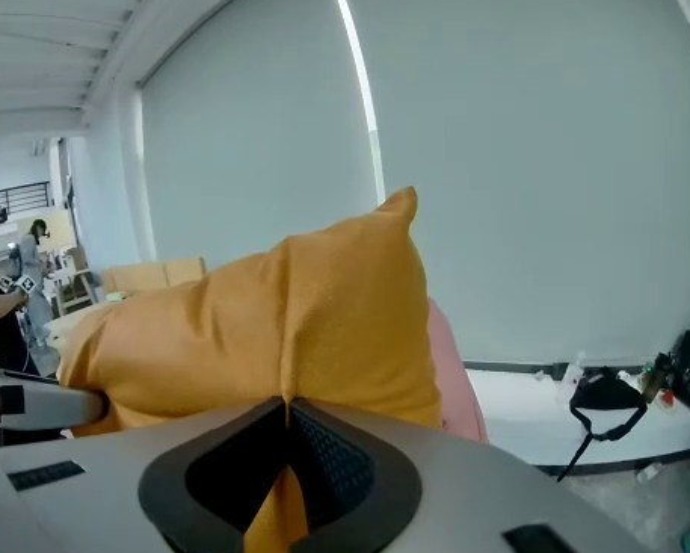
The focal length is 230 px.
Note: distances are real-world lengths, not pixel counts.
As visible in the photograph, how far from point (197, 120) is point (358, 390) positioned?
5.412ft

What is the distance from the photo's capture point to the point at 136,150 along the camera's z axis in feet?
4.00

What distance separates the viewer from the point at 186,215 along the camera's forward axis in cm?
127.3

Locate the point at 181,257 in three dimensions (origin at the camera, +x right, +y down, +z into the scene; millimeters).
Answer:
(-1177, -151, 1391)

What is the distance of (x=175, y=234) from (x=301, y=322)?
5.751 feet

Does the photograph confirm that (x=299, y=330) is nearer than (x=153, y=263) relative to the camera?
Yes

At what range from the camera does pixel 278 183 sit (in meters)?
1.03

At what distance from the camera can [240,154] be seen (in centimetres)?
104.2

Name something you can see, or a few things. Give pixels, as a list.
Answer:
- pale window blind (539, 123)

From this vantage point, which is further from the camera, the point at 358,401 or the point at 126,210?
the point at 126,210

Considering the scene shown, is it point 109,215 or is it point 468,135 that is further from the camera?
point 109,215

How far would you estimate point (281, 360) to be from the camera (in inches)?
3.91

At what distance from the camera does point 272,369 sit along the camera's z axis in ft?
0.32

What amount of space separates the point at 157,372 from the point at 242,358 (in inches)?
2.04

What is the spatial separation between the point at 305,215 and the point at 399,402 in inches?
39.92

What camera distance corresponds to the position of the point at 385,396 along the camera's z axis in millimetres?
108

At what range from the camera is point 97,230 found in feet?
5.12

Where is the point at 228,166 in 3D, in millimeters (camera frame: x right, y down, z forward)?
(-615, -619, 1083)
